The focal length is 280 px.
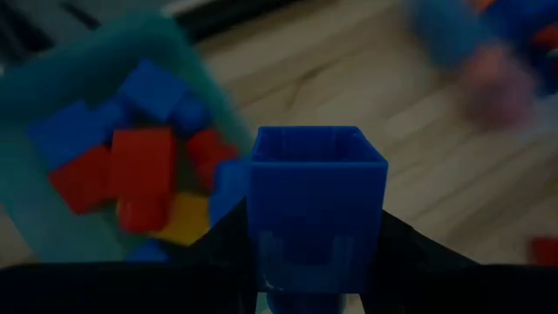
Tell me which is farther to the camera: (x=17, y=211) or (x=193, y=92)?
(x=193, y=92)

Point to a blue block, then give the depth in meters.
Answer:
[318, 205], 0.066 meters

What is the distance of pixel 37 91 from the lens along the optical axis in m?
0.17

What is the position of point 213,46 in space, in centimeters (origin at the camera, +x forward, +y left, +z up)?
(23.7, 5.7, 9.5)

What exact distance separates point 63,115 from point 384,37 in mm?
268

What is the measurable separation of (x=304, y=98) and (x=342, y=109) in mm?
35

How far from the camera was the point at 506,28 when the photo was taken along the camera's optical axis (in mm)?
235

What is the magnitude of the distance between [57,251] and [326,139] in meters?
0.17

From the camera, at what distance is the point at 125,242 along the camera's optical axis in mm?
204

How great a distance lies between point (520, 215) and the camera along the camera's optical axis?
0.27m

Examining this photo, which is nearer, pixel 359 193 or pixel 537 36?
pixel 359 193

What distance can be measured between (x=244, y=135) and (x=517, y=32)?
0.814 feet

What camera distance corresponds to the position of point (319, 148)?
9.2 cm

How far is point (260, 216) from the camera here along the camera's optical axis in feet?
0.22

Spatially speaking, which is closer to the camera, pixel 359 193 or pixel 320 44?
pixel 359 193

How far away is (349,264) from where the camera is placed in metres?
0.07

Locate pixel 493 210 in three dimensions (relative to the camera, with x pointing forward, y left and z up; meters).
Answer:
(0.261, -0.199, -0.048)

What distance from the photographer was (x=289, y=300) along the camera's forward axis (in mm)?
80
